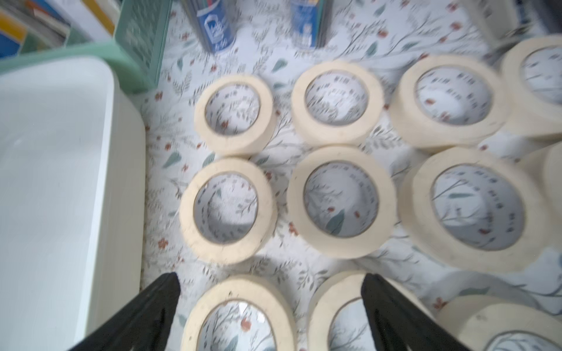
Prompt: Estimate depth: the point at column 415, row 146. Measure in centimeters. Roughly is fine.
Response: Roughly 26 centimeters.

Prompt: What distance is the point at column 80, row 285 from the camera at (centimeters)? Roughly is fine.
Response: 27 centimeters from the camera.

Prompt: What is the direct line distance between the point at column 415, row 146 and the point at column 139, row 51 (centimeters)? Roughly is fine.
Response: Looks like 44 centimeters.

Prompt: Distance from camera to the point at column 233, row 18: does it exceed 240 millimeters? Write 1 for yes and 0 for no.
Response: 1

